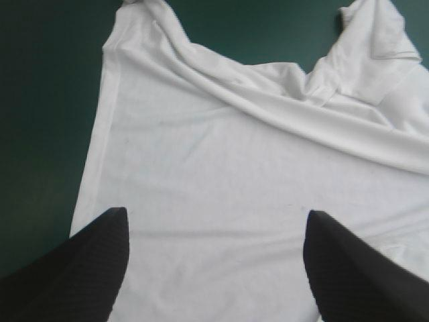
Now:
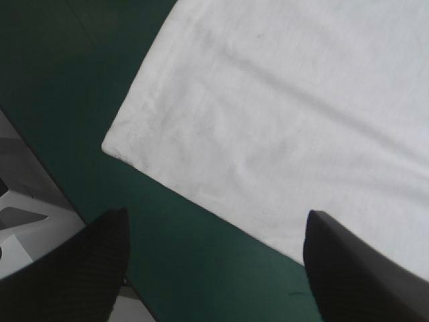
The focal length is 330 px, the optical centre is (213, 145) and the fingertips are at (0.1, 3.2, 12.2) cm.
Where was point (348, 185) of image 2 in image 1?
[229, 273]
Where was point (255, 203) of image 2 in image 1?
out of view
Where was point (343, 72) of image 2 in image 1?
[189, 207]
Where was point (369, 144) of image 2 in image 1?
[227, 240]
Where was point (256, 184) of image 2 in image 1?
[174, 308]
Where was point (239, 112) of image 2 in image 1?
[142, 265]
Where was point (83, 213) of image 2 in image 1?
out of view
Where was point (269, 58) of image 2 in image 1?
[144, 223]
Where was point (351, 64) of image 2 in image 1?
[191, 200]
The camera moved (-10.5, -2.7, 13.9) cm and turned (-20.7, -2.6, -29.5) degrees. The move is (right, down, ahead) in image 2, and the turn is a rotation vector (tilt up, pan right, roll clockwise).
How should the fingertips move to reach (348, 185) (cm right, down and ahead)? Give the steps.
Match in image 1: (229, 273)
Lens distortion: small
With the camera's turn undone = (229, 273) rotated by (20.7, 2.6, 29.5) degrees = (210, 148)
Parallax in x = 210 − 348 = -138 px
Pixels from centre = 210 − 213 = -3 px
Depth = (focal length × move right − pixels from centre × move ahead) / parallax = (330 × (-10.5) − (-3) × 13.9) / (-138) = (-3465 − (-41.7)) / (-138) = -3423.3 / (-138) = 24.8 cm
Right of the camera = (x − centre x) × depth / focal length = (348 − 213) × 24.8 / 330 = 10.1 cm
Down from the camera = (y − centre y) × depth / focal length = (185 − 145) × 24.8 / 330 = 3.0 cm
Offset = (right, down, depth) − fingertips = (10.1, 3.0, 24.8) − (0.1, 3.2, 12.2) = (10.0, -0.2, 12.6) cm
Between the fingers? no
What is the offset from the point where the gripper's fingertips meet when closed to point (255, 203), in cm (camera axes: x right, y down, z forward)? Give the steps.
Match in image 1: out of view, so can't triangulate
Estimated depth ≈ 25.5 cm
Right of the camera = (x − centre x) × depth / focal length = (255 − 213) × 25.5 / 330 = 3.2 cm
Down from the camera = (y − centre y) × depth / focal length = (203 − 145) × 25.5 / 330 = 4.5 cm
Offset = (right, down, depth) − fingertips = (3.2, 4.5, 25.5) − (0.1, 3.2, 12.2) = (3.1, 1.3, 13.3) cm
Between the fingers? no
